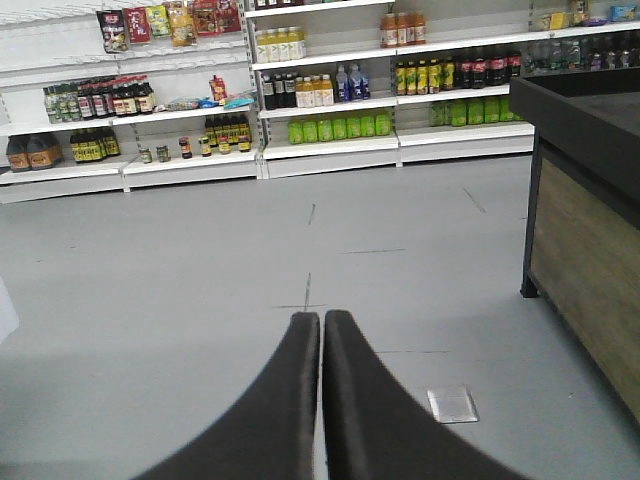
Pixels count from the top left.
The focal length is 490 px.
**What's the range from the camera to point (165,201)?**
Approx. 3.10 metres.

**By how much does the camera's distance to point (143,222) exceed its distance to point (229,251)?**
Approx. 0.46 metres.

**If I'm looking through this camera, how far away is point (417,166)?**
Approx. 3.22 metres.

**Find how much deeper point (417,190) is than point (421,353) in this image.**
Approx. 1.27 metres.

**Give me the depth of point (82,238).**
Approx. 2.68 metres.

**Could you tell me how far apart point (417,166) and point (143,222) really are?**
Approx. 1.72 metres.

